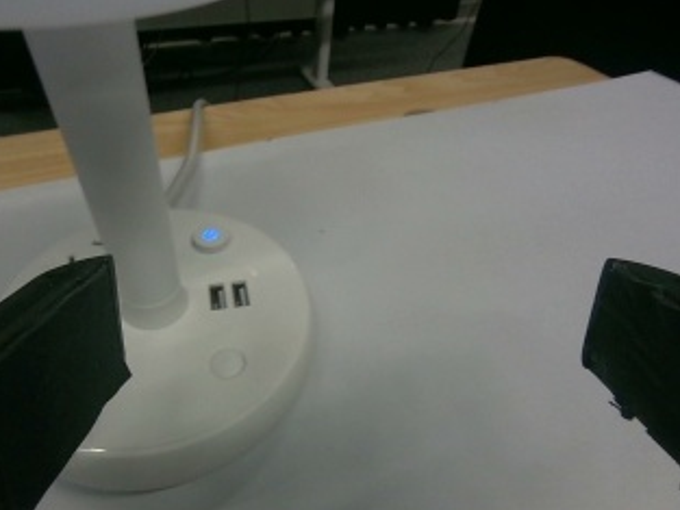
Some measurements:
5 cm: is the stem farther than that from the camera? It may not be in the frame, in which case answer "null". yes
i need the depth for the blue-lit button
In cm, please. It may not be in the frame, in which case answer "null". 19.9 cm
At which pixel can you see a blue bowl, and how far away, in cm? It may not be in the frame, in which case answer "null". null
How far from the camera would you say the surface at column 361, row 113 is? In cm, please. 40.0 cm
